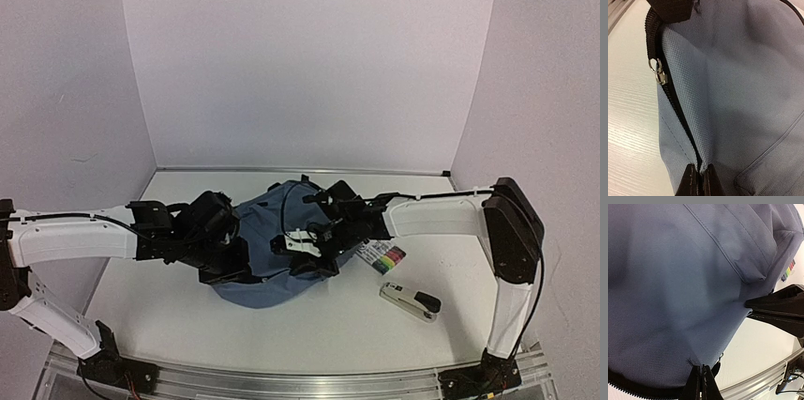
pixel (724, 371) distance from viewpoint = 27.9 centimeters
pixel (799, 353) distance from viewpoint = 45.6 centimeters
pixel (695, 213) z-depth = 15.7 centimeters
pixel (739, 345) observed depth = 29.1 centimeters
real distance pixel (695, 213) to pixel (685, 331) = 14.7 centimeters
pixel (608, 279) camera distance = 11.5 centimeters
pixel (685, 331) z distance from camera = 13.1 centimeters
